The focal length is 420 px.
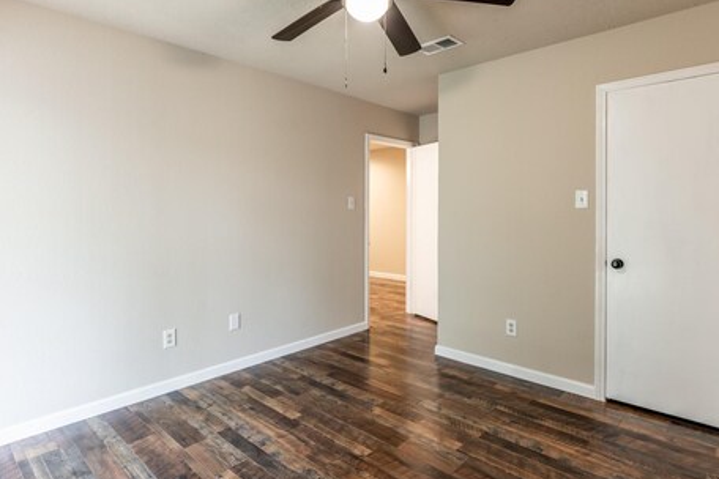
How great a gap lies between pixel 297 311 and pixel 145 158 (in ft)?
5.93

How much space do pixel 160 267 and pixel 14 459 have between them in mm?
1252

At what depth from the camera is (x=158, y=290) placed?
9.81 feet

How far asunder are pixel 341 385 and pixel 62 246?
2.02m

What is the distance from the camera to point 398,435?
96.2 inches

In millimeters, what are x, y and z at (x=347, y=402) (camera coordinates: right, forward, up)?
(-76, 2858, -1078)

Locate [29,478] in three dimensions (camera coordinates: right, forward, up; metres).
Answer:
(-1.60, 2.13, -1.15)

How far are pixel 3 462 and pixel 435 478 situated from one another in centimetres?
220

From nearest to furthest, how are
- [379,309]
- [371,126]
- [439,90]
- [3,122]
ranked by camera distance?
[3,122] → [439,90] → [371,126] → [379,309]

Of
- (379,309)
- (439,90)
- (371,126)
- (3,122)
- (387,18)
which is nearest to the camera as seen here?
(387,18)

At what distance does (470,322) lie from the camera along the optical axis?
3511 millimetres

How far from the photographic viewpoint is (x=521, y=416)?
264cm

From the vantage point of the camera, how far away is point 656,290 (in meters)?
2.60

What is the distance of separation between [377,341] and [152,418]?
2.10 metres

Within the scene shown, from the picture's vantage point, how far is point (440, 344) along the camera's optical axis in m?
3.73

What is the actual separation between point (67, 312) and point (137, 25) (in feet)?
6.03

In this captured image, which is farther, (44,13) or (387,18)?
(44,13)

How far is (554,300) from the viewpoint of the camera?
9.93ft

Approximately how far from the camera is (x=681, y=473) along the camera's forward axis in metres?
2.08

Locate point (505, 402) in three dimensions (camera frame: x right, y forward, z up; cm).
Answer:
(97, 284, -108)

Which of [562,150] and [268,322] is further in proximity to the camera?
[268,322]

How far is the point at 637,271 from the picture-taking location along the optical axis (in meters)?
2.66

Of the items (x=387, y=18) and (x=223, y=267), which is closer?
(x=387, y=18)
